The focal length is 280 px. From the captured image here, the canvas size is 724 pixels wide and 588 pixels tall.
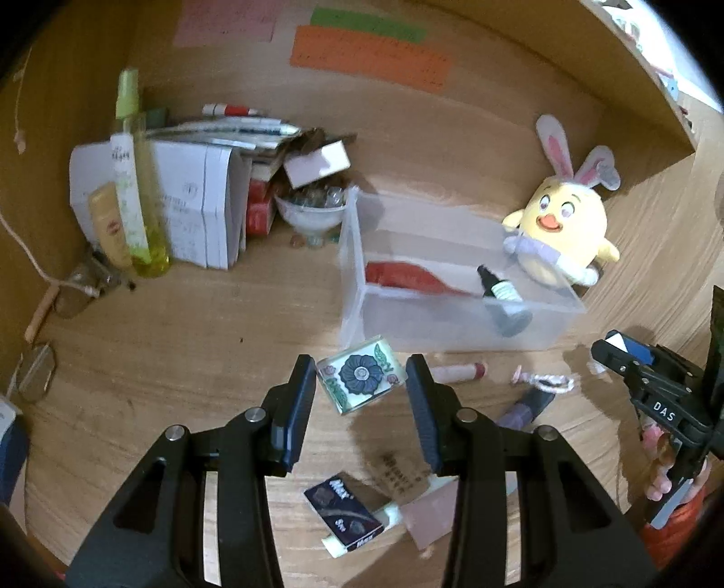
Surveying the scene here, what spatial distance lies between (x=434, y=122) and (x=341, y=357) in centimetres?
35.6

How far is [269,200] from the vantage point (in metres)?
0.29

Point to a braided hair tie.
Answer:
(549,382)

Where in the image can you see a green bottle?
[134,180]

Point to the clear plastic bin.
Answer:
(357, 253)

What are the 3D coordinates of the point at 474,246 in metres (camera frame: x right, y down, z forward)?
(0.153, -0.063, 0.355)

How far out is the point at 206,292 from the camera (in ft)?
0.81

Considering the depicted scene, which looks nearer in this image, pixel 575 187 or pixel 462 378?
pixel 462 378

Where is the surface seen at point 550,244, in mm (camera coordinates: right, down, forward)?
(270, -69, 331)

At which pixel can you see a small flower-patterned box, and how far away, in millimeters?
(360, 379), 118 millimeters

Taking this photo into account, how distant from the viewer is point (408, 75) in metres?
0.28

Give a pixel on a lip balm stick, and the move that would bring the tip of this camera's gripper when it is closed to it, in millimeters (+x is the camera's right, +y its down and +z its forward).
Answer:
(457,372), offset (82, 34, 92)

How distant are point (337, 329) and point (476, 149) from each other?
0.34m

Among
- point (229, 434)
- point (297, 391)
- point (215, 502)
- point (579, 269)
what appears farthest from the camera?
point (579, 269)

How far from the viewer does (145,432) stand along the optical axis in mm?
136

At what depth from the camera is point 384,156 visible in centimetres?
36.1

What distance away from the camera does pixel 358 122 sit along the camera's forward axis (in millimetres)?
324

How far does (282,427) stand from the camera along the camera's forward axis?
2.79 inches

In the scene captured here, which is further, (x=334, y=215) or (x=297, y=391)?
(x=334, y=215)

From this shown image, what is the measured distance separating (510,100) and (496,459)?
1.484 feet

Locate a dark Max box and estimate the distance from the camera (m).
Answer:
[343, 509], 0.126 m

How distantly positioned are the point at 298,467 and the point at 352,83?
408mm

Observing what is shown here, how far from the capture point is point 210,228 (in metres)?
0.23
